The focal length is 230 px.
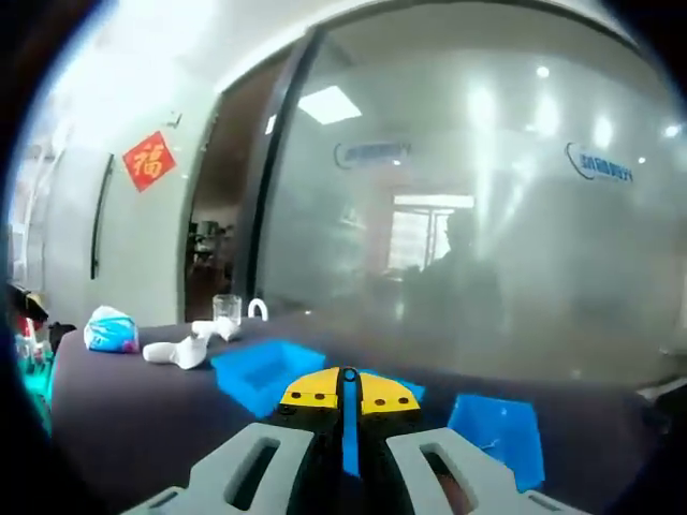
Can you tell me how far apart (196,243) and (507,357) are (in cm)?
168.7

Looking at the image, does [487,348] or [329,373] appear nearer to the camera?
[329,373]

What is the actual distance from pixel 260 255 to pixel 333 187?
0.36 m

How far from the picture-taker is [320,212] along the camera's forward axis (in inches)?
25.08

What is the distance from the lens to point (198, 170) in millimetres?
1217

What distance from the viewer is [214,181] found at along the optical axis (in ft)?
3.66

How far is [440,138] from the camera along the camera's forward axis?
46.9cm

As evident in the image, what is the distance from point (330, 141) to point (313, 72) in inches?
17.56

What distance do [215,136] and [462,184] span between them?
1584 mm

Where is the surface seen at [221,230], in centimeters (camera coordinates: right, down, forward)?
(-73.1, -18.9, 107.8)

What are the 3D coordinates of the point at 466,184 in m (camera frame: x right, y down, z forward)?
(0.248, -0.181, 0.445)

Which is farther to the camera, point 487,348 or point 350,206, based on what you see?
point 350,206

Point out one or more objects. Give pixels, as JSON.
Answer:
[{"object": "dark table", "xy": [118, 413]}]

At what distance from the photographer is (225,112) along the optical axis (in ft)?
3.74

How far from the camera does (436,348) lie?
472mm

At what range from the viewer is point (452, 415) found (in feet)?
0.71

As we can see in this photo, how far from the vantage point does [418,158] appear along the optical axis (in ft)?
1.64

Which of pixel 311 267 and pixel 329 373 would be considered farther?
pixel 311 267
